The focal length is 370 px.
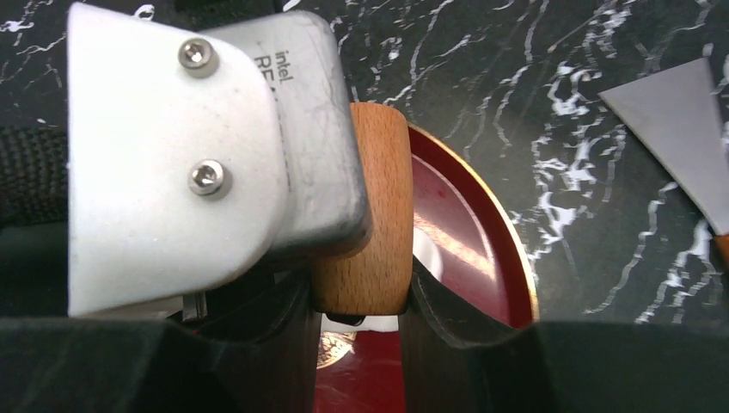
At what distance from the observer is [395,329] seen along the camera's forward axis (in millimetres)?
258

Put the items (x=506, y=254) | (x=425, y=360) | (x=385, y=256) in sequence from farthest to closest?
(x=506, y=254) → (x=385, y=256) → (x=425, y=360)

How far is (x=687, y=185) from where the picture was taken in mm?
266

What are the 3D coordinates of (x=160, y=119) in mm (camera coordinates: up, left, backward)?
(14, 32, -57)

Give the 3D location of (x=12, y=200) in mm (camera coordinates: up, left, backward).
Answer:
(2, 88, -92)

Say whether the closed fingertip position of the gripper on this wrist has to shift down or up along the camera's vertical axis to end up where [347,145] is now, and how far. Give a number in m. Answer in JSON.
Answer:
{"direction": "up", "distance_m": 0.028}

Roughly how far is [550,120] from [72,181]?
0.29m

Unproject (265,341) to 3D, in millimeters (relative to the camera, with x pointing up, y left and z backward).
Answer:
(-22, 17, -64)

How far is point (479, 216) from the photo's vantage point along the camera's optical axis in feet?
0.86

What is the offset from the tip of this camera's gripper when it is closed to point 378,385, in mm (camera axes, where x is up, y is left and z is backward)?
(-102, -17, -106)

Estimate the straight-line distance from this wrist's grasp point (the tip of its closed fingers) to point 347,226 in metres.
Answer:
0.09

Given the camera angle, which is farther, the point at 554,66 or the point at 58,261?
the point at 554,66

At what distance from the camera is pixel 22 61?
30.0cm

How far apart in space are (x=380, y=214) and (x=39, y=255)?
0.09 m

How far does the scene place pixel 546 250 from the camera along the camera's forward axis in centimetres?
26.6

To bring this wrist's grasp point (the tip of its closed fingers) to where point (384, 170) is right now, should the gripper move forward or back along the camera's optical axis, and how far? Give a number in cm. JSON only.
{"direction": "back", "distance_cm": 3.4}

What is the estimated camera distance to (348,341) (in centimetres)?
25.9

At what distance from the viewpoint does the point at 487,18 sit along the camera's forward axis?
0.950ft

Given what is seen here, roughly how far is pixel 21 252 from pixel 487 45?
0.30m

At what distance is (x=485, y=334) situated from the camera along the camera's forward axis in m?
0.07

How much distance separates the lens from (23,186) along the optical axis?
0.09 m

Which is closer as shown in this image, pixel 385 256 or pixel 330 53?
pixel 330 53

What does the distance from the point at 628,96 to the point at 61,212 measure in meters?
0.34

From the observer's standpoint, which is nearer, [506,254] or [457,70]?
[506,254]

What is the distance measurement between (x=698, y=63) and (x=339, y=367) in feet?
1.14

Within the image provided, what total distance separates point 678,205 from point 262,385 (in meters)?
0.32

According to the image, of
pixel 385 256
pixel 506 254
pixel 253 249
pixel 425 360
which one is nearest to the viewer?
pixel 253 249
